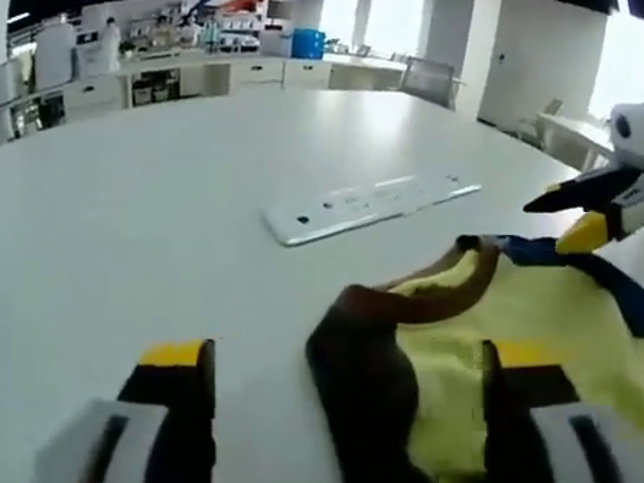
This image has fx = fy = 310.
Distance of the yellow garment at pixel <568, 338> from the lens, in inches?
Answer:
The yellow garment at pixel <568, 338> sits about 6.7 inches away.
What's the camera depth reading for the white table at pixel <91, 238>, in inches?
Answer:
The white table at pixel <91, 238> sits about 8.8 inches away.
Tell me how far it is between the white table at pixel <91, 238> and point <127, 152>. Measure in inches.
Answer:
Best guess: 8.5 inches.
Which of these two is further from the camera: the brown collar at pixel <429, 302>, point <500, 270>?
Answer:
Point <500, 270> lies farther out.
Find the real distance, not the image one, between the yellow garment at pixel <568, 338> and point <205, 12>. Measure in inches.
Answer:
About 266.5 inches apart.
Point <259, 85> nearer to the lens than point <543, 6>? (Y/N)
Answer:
Y
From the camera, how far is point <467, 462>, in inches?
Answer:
It's about 4.0 inches away.
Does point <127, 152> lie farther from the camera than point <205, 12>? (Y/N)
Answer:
N
